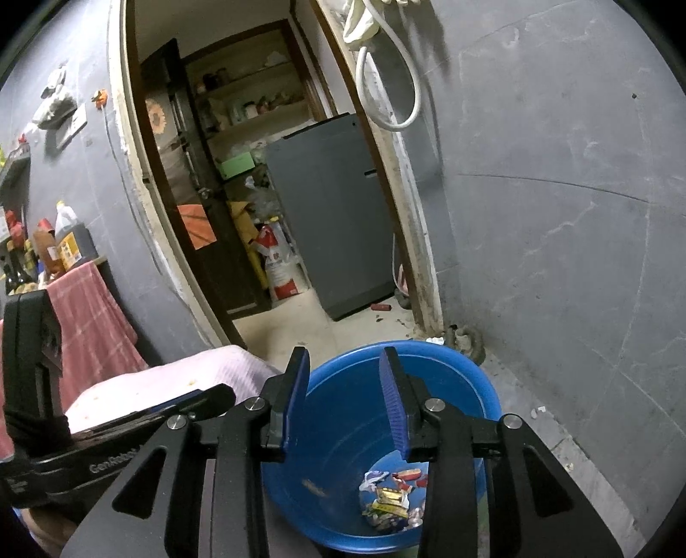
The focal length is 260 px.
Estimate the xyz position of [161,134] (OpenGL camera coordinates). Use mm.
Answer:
(-1073, 910, -1115)

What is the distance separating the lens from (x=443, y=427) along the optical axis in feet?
0.221

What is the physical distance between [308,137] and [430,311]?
816 millimetres

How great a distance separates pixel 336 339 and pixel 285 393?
3.488ft

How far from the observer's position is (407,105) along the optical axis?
0.592 metres

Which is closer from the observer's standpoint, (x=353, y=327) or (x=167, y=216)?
(x=167, y=216)

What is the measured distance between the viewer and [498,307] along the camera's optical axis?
0.650 meters

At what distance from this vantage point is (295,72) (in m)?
1.479

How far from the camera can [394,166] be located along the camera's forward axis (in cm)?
69.0

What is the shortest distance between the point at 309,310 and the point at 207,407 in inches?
51.98

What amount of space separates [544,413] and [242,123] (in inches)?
89.58

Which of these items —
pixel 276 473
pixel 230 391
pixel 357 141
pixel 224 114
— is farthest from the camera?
pixel 224 114

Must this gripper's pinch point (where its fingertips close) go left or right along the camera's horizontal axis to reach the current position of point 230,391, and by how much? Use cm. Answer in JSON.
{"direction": "left", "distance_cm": 7.4}

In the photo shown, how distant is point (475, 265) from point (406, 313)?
471 mm

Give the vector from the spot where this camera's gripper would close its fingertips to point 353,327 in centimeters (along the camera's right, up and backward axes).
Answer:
(5.8, -14.9, -104.2)

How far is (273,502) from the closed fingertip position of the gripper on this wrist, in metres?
0.204

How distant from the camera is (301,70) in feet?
4.682

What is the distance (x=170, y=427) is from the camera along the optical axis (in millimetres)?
65

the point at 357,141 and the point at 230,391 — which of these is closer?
the point at 230,391

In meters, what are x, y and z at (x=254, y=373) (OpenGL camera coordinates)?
(-0.108, -0.110, -0.308)

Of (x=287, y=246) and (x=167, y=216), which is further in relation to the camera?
(x=287, y=246)

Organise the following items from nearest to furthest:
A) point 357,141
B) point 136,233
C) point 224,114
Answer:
point 136,233 < point 357,141 < point 224,114

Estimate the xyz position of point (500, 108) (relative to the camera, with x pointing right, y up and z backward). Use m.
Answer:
(0.308, 0.340, -0.349)

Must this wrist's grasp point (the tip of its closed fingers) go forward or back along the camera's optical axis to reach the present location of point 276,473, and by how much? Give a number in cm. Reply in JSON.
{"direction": "forward", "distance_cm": 10.4}

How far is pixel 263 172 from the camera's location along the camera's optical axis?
1465 millimetres

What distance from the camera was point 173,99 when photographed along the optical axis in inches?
41.62

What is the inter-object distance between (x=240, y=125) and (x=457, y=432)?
2.095m
